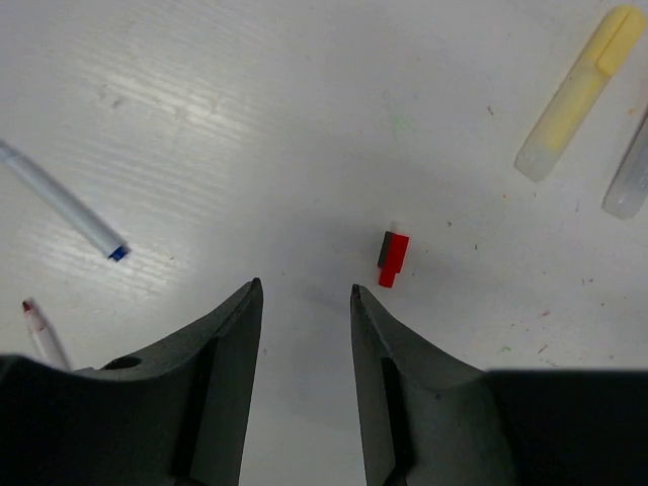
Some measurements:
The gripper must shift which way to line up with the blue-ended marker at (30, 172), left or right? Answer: Left
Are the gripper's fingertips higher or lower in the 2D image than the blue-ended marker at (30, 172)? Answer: Lower
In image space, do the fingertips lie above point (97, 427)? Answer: Yes
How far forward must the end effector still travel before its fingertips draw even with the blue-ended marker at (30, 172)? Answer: Approx. 7.7 centimetres
